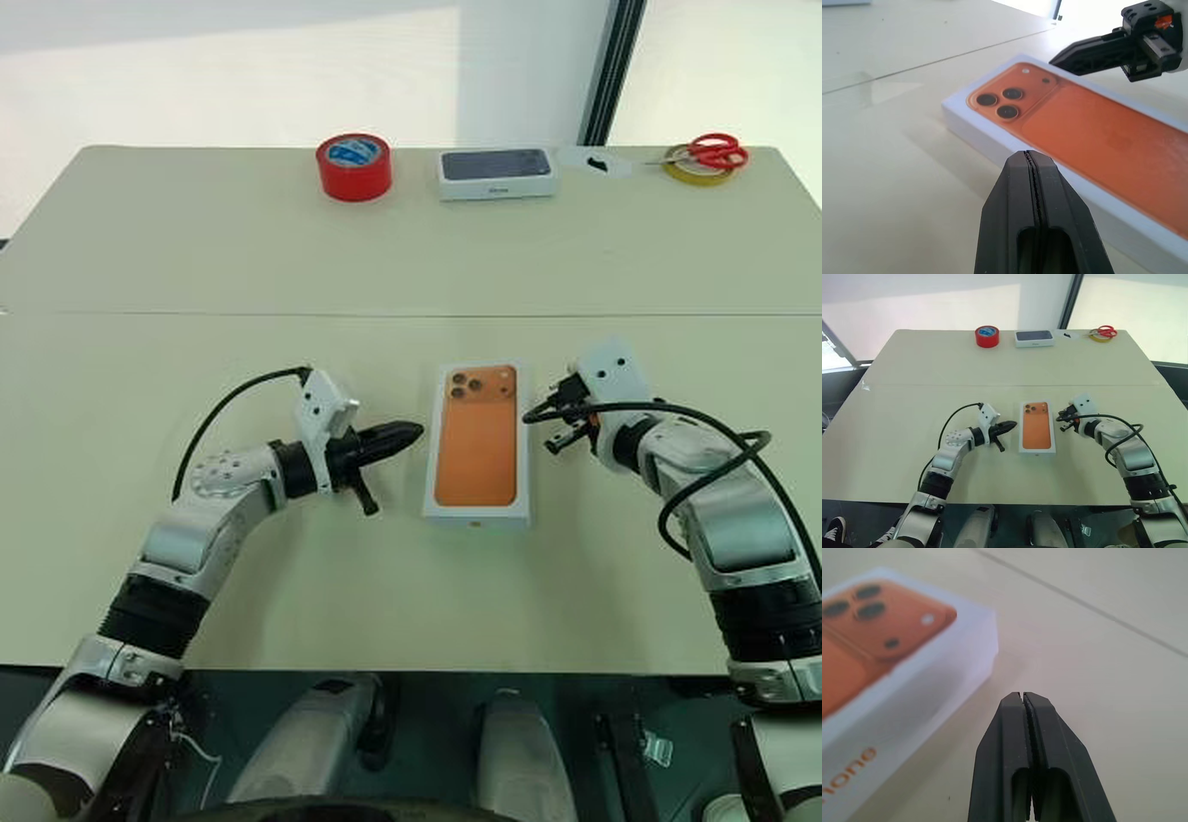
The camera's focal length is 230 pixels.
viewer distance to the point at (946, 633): 11.6 cm.
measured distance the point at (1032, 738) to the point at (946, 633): 7.4 cm.
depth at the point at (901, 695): 10.0 cm.
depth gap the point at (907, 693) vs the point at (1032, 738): 3.3 cm.
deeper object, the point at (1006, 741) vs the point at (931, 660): The point at (931, 660).
